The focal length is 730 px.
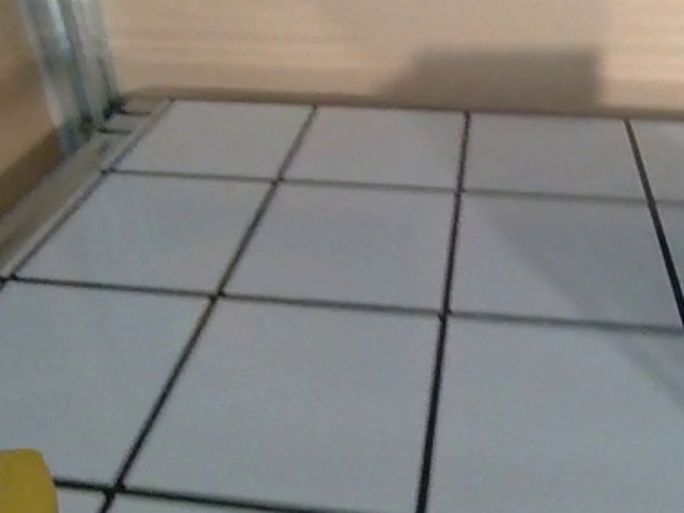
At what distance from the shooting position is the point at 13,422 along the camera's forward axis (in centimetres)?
27.0

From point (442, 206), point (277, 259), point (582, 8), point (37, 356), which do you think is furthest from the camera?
point (582, 8)

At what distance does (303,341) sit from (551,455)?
10.6 cm

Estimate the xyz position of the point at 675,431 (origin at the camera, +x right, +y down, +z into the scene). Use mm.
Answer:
(116, 61, 245)

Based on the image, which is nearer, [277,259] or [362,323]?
[362,323]

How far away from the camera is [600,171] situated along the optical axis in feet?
1.287

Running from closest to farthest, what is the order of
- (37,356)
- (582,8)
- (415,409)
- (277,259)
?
(415,409)
(37,356)
(277,259)
(582,8)

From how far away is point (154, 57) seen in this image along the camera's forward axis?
0.524 meters

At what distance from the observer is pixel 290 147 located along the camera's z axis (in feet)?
1.421

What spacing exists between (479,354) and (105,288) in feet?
0.551

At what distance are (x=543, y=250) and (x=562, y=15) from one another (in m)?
0.196

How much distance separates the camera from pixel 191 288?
32.8 centimetres

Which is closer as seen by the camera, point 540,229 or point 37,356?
point 37,356

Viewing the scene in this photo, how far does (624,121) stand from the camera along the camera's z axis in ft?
1.439

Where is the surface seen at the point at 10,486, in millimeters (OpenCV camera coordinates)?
(-39, 27, 89)

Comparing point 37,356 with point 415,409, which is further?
point 37,356

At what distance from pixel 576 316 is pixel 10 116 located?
1.253 feet

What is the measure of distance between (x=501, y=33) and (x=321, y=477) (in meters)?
0.332

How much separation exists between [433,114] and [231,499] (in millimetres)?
297

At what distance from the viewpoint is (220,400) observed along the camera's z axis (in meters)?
0.272

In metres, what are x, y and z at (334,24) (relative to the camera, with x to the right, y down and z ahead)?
(-0.005, -0.157, 0.485)

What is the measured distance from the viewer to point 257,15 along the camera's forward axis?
49.2 cm

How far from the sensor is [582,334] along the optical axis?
0.288 metres
